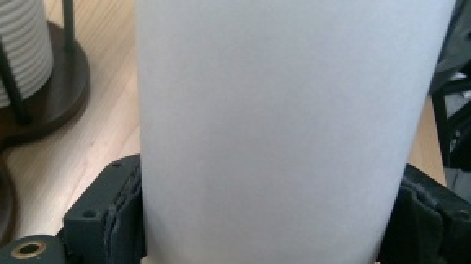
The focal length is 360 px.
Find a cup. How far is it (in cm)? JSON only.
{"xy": [266, 167], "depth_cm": 6.1}
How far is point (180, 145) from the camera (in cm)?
6.6
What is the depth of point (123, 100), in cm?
24.0
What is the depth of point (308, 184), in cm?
6.2
